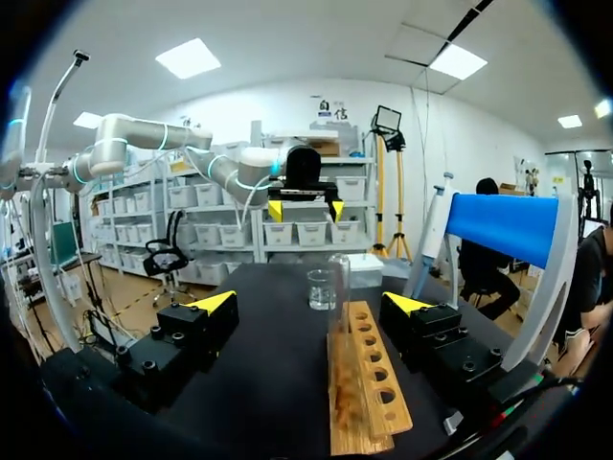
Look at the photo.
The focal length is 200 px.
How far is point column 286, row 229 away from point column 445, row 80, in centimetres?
Roughly 290.8 centimetres in a straight line.
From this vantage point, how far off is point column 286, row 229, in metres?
1.923 metres from the camera.
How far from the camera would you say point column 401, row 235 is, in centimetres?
Its depth is about 195.9 centimetres.
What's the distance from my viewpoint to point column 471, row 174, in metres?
It's roughly 2.286 metres from the lens.
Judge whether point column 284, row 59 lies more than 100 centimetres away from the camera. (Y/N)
Y
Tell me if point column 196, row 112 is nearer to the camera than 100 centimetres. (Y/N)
N
